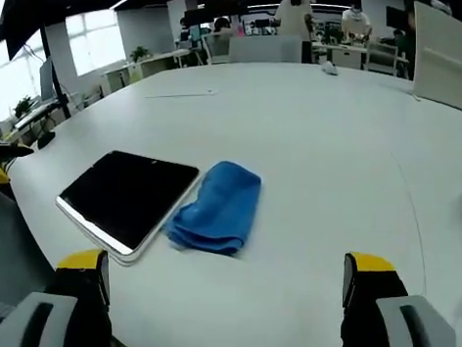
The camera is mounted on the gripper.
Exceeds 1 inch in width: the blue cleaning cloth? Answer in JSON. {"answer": true}
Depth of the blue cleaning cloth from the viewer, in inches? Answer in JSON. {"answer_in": 7.5}
